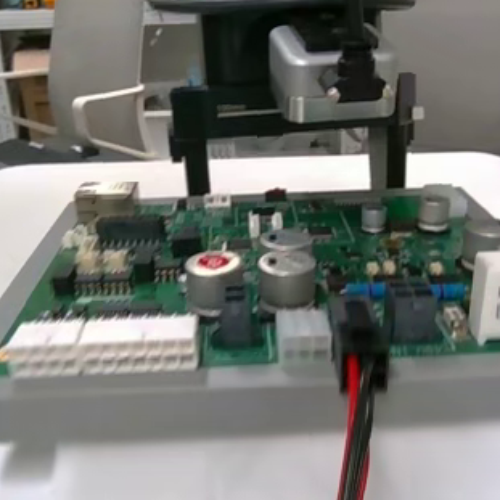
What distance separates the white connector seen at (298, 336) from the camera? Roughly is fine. The depth is 7 inches.
